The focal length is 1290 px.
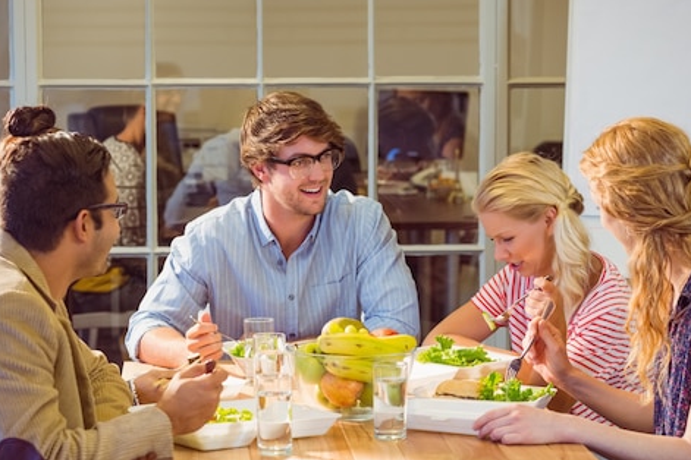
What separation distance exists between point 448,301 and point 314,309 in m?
1.34

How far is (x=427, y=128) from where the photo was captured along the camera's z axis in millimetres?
4473

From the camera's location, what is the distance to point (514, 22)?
443 centimetres

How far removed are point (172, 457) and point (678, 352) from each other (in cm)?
91

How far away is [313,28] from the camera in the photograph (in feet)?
14.6

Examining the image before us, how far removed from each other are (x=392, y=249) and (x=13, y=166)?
1431 mm

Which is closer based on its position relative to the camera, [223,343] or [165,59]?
[223,343]

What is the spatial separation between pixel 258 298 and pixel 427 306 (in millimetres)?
1423

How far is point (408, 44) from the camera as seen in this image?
4456 millimetres

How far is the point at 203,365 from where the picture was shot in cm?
226

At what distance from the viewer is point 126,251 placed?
4432 mm

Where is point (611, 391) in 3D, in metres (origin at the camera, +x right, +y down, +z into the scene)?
(0.52, 0.32, 2.50)

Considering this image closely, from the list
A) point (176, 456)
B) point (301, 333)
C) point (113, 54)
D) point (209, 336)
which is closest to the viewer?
point (176, 456)

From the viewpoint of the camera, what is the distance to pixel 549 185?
301 centimetres

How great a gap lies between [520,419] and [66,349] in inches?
29.6

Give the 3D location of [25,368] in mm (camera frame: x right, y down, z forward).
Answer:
(-461, 200, 1868)

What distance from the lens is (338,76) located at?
4449mm

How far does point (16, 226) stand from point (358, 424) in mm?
681

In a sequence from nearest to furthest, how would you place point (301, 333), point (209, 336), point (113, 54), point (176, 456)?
point (176, 456) → point (209, 336) → point (301, 333) → point (113, 54)

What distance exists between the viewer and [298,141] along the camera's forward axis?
3.14 m

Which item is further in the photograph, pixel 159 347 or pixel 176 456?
pixel 159 347

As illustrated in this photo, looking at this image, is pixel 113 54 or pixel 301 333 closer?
pixel 301 333

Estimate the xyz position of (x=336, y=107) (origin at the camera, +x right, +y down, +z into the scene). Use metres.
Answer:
(-0.03, -0.42, 4.45)
